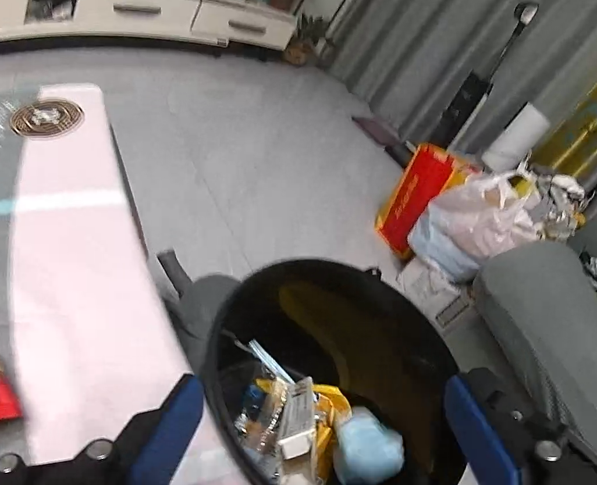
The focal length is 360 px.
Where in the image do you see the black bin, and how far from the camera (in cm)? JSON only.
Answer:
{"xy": [337, 392], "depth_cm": 37.4}

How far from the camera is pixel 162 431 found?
7.9 cm

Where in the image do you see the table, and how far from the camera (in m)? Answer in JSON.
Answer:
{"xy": [75, 270], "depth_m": 0.204}

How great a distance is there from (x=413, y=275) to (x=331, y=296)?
0.76 meters

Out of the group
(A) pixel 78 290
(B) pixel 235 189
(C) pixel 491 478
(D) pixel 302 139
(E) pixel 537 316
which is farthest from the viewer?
(D) pixel 302 139

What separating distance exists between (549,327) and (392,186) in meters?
1.09

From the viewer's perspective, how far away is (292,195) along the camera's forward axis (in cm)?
114.1

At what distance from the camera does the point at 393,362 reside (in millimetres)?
344

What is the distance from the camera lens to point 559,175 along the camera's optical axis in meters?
1.02

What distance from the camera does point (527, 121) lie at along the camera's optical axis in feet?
4.26

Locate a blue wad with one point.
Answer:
(372, 448)

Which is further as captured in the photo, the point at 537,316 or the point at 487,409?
the point at 537,316

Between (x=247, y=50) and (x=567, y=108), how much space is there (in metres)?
1.79

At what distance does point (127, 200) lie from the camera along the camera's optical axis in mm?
267

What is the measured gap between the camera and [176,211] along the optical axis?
872mm

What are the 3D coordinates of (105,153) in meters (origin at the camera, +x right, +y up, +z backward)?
(-0.178, 0.086, -0.289)

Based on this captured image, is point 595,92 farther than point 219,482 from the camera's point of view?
Yes

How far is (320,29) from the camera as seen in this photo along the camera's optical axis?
2170 millimetres

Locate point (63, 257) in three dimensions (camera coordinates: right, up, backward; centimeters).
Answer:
(-16.0, -0.6, -20.5)

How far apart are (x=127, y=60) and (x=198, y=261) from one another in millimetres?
1187
